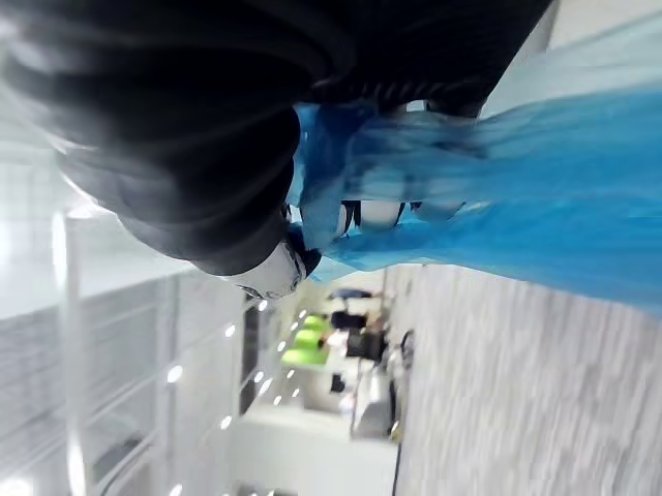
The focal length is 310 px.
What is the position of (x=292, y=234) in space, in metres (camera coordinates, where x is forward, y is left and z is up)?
(0.106, 0.010, 0.009)

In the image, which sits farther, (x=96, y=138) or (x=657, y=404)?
(x=657, y=404)

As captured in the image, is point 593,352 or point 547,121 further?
point 593,352

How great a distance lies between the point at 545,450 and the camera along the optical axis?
119.1cm

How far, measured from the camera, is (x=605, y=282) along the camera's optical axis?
5.28 inches

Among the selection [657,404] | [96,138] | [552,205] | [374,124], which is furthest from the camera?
[657,404]

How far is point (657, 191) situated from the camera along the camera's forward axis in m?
0.12

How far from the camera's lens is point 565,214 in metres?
0.13

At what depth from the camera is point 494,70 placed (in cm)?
6.9

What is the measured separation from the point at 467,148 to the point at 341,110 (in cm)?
4.0

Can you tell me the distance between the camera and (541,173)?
4.83 inches

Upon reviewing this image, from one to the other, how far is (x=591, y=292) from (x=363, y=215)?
0.12 metres

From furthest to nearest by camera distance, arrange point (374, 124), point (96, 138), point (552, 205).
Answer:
point (552, 205)
point (374, 124)
point (96, 138)

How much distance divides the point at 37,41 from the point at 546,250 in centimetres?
16.4

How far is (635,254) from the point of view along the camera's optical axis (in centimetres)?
12.5

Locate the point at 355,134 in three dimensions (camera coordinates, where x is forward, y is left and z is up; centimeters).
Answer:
(9.3, -1.0, 3.7)

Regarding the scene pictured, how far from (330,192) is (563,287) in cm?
12.3

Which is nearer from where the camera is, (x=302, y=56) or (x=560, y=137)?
(x=302, y=56)

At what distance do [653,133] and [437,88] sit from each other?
10.8cm

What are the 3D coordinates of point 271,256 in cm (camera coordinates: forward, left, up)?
(9.4, 1.5, 0.1)

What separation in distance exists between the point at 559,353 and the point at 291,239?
4.814 feet

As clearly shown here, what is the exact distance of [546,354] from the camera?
1262 millimetres

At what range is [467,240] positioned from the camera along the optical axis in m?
0.15
